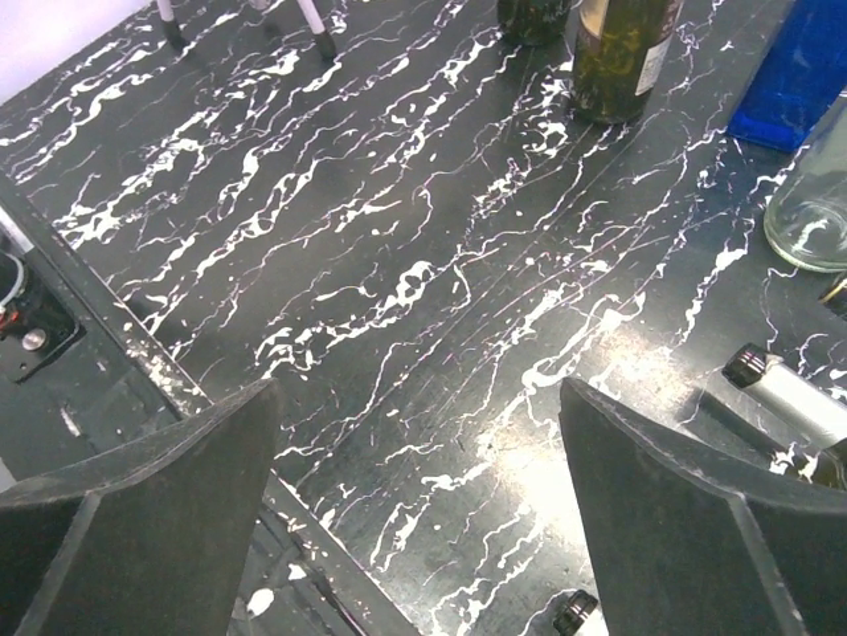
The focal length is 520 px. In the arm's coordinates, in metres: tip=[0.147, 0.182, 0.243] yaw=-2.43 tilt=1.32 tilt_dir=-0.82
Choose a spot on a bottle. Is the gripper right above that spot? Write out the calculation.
Bottle: pixel (625, 33)
Going straight down, the gripper lands at: (465, 500)
Gap right in the image ≈ 0.137 m
Gap up in the image ≈ 0.324 m
Image right, in the arm's axes = (cos(yaw), sin(yaw)) = (cos(-2.43), sin(-2.43)) = (-0.757, -0.653)
Image up, in the arm's axes = (-sin(yaw), cos(yaw)) = (0.653, -0.757)
Move = gap right × image right + gap up × image up = 0.137 × (-0.757, -0.653) + 0.324 × (0.653, -0.757) = (0.108, -0.335) m
Target = tip + move = (0.147, 0.182) + (0.108, -0.335) = (0.255, -0.153) m
Distance to move = √(0.108² + (-0.335)²) = 0.352 m
Lined up (within 0.02 m)? 0.352 ≥ 0.02, so no
